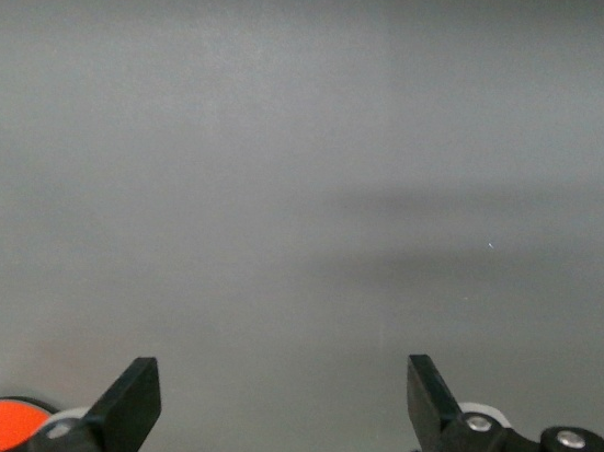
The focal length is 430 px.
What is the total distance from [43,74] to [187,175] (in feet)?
0.678

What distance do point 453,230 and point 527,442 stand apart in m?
0.449

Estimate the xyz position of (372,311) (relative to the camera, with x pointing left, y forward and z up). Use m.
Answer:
(-0.093, 0.564, -0.113)

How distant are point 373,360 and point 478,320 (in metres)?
0.151

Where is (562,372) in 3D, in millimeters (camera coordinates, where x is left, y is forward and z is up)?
(-358, 572, -202)

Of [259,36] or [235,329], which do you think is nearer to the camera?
[259,36]

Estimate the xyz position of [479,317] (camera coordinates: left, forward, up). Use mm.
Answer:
(-236, 558, -122)

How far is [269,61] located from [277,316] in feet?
1.063

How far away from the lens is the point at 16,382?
2.053 ft

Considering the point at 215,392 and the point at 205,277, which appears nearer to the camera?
the point at 205,277

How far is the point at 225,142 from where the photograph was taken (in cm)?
51.8

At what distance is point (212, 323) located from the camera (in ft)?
1.911

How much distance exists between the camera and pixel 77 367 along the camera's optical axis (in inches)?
24.15

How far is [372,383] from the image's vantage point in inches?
23.31

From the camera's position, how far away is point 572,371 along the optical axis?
0.571 meters

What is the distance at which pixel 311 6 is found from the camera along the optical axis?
0.473 meters

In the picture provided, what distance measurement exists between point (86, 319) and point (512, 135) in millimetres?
606

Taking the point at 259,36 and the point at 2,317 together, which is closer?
the point at 259,36

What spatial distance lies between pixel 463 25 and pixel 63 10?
1.504 ft

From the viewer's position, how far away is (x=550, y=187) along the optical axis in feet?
1.673

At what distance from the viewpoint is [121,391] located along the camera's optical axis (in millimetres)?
128
